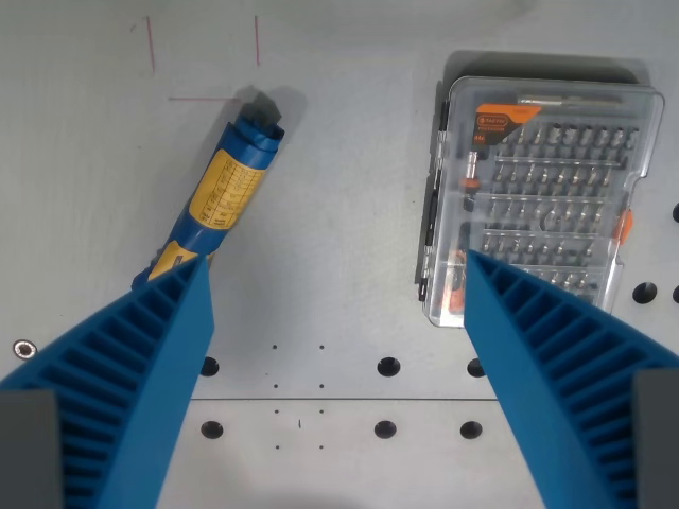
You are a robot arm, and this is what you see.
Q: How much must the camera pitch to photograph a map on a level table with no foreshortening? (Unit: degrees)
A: 25 degrees
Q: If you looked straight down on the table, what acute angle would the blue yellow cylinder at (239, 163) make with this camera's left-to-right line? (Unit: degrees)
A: 56 degrees
